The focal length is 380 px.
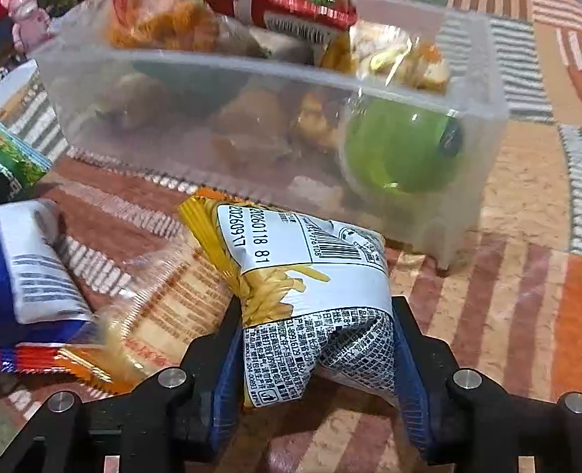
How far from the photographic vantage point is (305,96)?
126 millimetres

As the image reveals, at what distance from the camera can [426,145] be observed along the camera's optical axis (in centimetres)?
12.0

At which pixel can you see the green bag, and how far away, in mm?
[14, 164], 183 mm

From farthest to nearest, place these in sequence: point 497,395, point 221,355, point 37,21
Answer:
point 37,21 → point 221,355 → point 497,395

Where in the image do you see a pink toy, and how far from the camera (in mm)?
(29, 14), 723 mm

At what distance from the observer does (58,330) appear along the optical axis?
0.12m

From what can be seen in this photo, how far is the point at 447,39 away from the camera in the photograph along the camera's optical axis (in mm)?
213

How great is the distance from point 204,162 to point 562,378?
7.39 inches

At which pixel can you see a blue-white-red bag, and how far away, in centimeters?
(8,281), 11.3 centimeters

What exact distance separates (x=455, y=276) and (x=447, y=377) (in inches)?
3.52

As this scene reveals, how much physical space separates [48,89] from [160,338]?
0.575 ft

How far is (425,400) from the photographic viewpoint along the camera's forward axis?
73 millimetres

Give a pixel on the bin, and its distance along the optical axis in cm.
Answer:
[469, 152], 11.4 cm

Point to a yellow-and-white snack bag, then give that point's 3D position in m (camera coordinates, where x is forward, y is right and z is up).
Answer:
(303,275), at (0.103, 0.003, -0.011)

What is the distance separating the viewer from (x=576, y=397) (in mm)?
62

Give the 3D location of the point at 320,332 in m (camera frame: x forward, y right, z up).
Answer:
(0.094, 0.007, -0.024)

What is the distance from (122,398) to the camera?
0.07 metres

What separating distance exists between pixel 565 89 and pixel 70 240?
400mm

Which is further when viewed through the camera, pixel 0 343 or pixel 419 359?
pixel 0 343

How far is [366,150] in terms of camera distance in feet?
0.44

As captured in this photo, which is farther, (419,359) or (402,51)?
(402,51)

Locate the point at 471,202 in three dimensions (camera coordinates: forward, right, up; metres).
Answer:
(0.128, 0.066, 0.012)
